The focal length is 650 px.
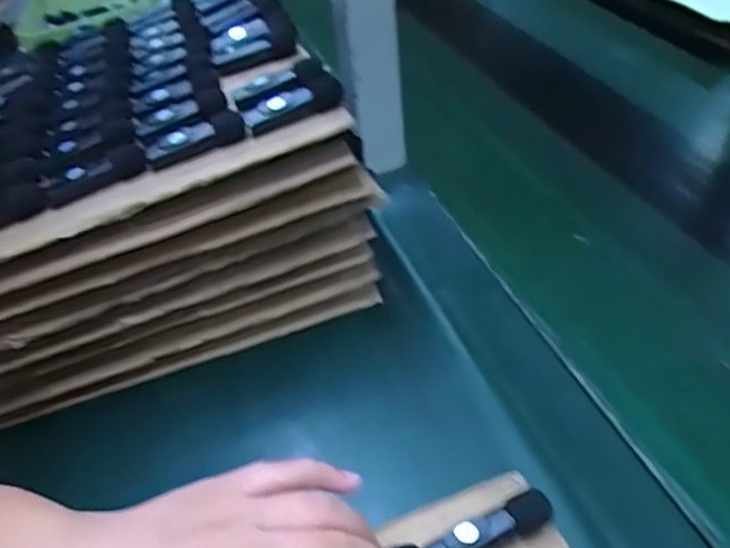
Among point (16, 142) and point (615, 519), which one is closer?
point (615, 519)

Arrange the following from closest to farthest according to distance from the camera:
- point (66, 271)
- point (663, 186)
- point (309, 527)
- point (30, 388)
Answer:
point (309, 527), point (66, 271), point (30, 388), point (663, 186)

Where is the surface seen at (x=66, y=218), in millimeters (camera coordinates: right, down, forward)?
(-182, -34, 390)

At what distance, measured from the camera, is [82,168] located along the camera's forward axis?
39.9 cm

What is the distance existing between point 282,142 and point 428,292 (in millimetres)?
153

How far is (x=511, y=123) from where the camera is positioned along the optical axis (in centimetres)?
83.2

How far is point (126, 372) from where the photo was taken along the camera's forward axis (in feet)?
1.489

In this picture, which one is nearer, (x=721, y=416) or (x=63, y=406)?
(x=721, y=416)

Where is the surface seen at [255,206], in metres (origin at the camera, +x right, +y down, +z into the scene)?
(-0.069, -0.043, 0.408)

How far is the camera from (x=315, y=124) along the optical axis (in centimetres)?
40.6

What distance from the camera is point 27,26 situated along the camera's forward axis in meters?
1.015

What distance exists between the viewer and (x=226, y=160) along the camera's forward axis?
403 millimetres

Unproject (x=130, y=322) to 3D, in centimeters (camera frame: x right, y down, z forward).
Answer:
(-15.7, 3.2, 42.6)

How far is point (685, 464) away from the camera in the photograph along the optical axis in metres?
0.373

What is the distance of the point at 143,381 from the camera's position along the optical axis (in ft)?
1.518

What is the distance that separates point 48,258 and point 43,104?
15.0 cm

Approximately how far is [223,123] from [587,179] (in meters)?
0.602

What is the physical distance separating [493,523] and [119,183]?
29.3cm

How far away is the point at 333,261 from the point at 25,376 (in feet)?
0.726

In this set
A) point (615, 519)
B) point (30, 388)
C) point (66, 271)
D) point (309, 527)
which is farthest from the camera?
point (30, 388)

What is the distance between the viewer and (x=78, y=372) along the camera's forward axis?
17.32 inches
